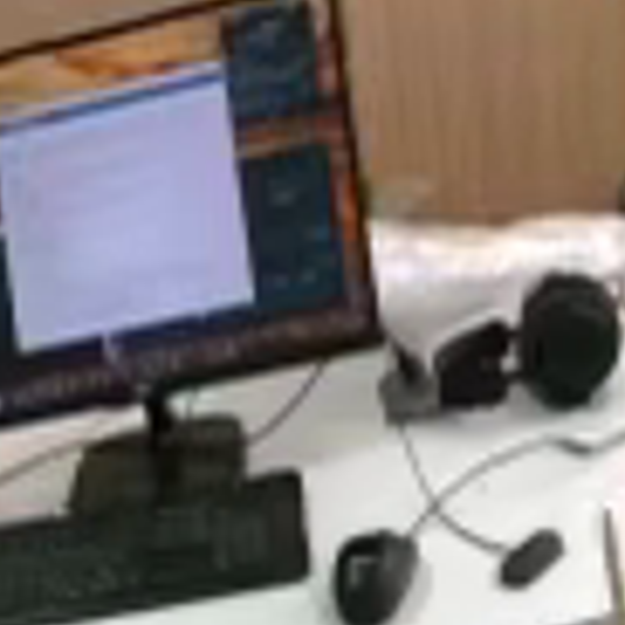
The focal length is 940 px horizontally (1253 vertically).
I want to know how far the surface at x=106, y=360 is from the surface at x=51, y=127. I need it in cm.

20.8 cm

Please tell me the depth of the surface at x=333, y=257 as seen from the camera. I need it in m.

1.047 m

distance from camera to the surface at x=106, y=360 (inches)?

41.0 in

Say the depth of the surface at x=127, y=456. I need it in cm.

111.2 cm

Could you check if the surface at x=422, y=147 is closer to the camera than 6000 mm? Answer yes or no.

yes

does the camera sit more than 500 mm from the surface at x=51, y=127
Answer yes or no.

yes

